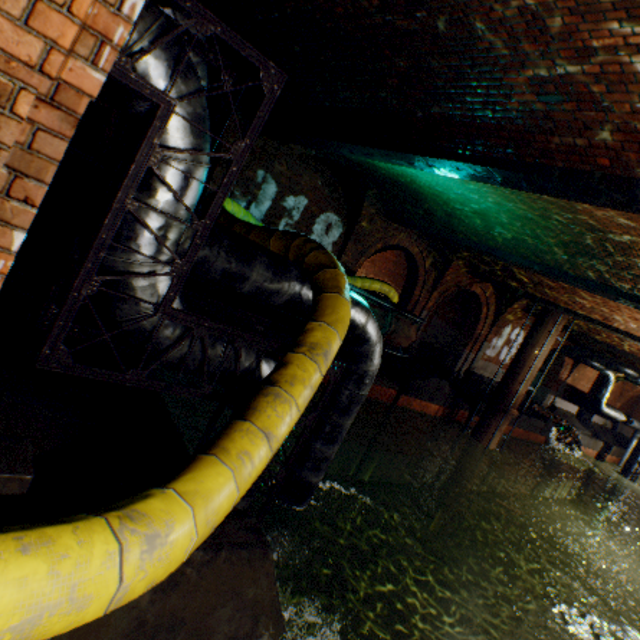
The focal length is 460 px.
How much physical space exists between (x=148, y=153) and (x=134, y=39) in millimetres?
695

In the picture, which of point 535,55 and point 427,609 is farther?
point 427,609

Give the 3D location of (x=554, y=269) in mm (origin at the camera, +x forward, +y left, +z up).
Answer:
(9679, -5107, 1115)

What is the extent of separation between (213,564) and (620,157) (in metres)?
4.83

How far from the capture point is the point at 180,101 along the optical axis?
312cm

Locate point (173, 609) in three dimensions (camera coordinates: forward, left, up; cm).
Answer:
(287, 86, -170)

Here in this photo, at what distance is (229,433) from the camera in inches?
127

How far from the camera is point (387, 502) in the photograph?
57.0 feet

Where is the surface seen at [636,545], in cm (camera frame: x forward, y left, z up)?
(2913, -2024, -1429)

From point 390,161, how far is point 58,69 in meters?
6.86

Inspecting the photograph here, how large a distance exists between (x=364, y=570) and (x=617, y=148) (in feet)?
43.6

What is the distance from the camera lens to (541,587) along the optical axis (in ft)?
60.9

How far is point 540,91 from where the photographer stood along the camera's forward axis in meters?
4.07

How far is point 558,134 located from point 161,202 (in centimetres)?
383

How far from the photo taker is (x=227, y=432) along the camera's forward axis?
324 cm

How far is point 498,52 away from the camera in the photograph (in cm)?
397

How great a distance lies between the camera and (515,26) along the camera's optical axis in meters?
3.56

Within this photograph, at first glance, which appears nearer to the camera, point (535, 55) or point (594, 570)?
point (535, 55)

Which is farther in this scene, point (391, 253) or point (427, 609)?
point (391, 253)

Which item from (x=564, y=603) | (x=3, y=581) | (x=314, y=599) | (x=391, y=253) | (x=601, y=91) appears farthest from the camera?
(x=391, y=253)

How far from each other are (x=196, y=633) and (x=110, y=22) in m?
3.14

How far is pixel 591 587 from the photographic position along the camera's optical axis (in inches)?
810

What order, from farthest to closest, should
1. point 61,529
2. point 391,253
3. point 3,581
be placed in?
point 391,253
point 61,529
point 3,581
